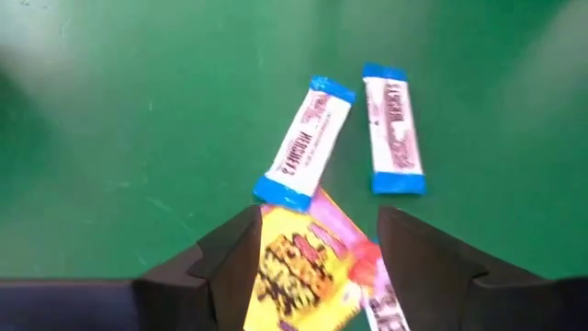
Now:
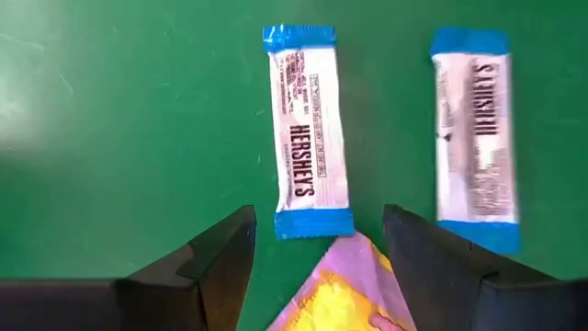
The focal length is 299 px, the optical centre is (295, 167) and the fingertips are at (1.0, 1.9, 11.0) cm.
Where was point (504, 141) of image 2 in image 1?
[408, 126]
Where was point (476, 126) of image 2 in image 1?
[391, 116]
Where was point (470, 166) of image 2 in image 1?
[390, 138]
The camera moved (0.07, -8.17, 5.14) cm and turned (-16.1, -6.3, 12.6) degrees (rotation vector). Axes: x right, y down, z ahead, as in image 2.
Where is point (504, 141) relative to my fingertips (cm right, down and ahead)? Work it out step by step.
Match in image 1: (408, 126)
Lens distortion: small
With the camera's turn undone = (408, 126) rotated by (16.1, 6.3, -12.6) degrees = (437, -2)
Parallax in y = -2 − 141 = -143 px
Pixels from centre = -2 − 167 = -169 px
Depth = (focal length × move down − pixels from centre × move ahead) ÷ parallax = (299 × (-8.17) − (-169) × 5.14) ÷ (-143) = (-2442.83 − (-868.66)) ÷ (-143) = -1574.17 ÷ (-143) = 11.0 cm
Right of the camera = (x − centre x) × depth ÷ focal length = (504 − 295) × 11.0 ÷ 299 = 7.7 cm
Down from the camera = (y − centre y) × depth ÷ focal length = (141 − 167) × 11.0 ÷ 299 = -1.0 cm
Offset = (right, down, depth) − fingertips = (7.7, -1.0, 11.0) − (1.0, 1.9, 11.0) = (6.7, -2.9, 0.0) cm
If I closed now, would that point be between the fingertips? no
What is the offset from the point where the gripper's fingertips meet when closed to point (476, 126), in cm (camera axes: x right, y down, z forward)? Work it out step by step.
Match in image 1: (391, 116)
Lens distortion: small
With the camera's turn undone = (391, 116) rotated by (16.1, 6.3, -12.6) degrees = (416, -9)
Parallax in y = -9 − 126 = -135 px
Pixels from centre = -9 − 167 = -176 px
Depth = (focal length × move down − pixels from centre × move ahead) ÷ parallax = (299 × (-8.17) − (-176) × 5.14) ÷ (-135) = (-2442.83 − (-904.64)) ÷ (-135) = -1538.19 ÷ (-135) = 11.4 cm
Right of the camera = (x − centre x) × depth ÷ focal length = (476 − 295) × 11.4 ÷ 299 = 6.9 cm
Down from the camera = (y − centre y) × depth ÷ focal length = (126 − 167) × 11.4 ÷ 299 = -1.6 cm
Offset = (right, down, depth) − fingertips = (6.9, -1.6, 11.4) − (1.0, 1.9, 11.0) = (5.9, -3.5, 0.4) cm
If I closed now, would that point be between the fingertips? no
